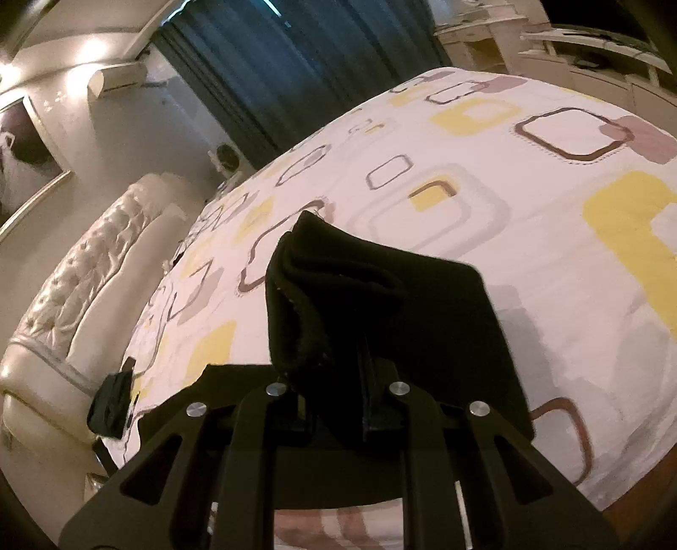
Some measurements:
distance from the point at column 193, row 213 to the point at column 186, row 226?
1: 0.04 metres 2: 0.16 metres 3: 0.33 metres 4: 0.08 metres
2
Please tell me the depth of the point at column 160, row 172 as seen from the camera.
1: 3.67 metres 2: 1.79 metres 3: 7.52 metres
2
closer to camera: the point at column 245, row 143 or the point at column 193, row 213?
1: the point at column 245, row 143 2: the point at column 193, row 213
2
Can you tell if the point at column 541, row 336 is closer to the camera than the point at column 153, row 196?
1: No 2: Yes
2
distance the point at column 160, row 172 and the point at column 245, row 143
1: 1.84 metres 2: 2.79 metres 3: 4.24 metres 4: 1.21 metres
4
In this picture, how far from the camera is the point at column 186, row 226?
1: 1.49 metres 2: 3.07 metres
1
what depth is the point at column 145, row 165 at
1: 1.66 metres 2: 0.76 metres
1
